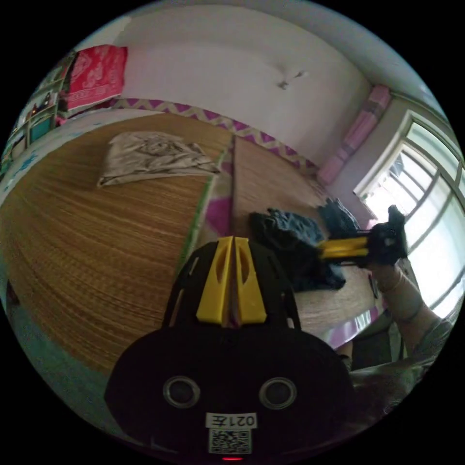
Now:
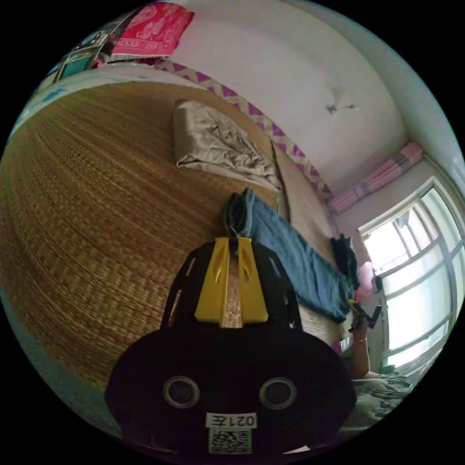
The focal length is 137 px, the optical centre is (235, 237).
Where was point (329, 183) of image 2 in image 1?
[310, 157]
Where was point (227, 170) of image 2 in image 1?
[142, 174]
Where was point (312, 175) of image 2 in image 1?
[290, 155]
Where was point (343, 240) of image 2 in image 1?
[330, 204]
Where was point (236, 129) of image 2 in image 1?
[168, 138]
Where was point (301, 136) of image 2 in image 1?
[264, 121]
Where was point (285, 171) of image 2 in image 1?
[243, 158]
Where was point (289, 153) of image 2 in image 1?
[259, 142]
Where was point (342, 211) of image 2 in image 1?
[333, 179]
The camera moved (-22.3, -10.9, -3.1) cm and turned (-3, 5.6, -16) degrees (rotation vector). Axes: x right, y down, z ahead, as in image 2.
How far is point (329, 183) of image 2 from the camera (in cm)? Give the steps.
In image 1: (310, 157)
Lens distortion: too large to triangulate
Estimated depth: about 179.8 cm
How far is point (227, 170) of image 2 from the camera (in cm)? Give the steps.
In image 1: (142, 174)
Lens distortion: too large to triangulate
Estimated depth: about 31.9 cm
